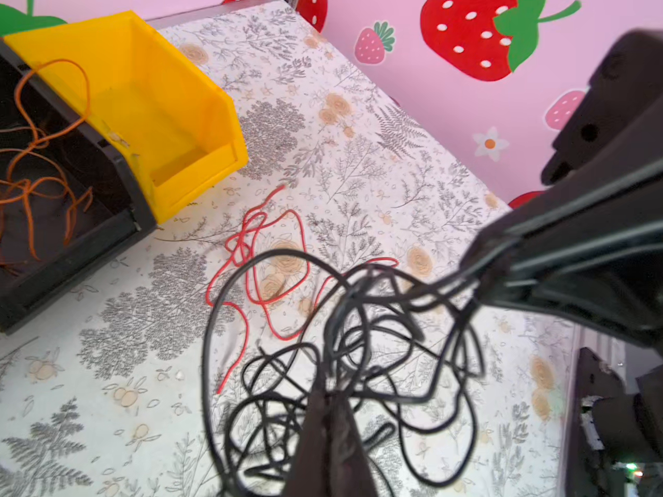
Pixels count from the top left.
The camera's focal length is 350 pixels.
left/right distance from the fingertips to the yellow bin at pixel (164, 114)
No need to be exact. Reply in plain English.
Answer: Should be 189 millimeters left.
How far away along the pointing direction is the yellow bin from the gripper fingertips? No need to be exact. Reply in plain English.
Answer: It's 349 millimeters.
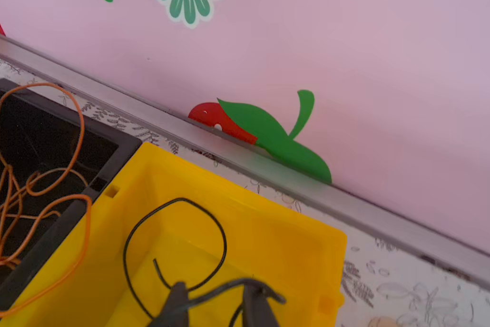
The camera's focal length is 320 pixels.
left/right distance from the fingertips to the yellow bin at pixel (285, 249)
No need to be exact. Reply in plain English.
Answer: Should be 39 millimeters right.
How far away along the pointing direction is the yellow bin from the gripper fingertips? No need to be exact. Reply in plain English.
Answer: It's 61 millimeters.
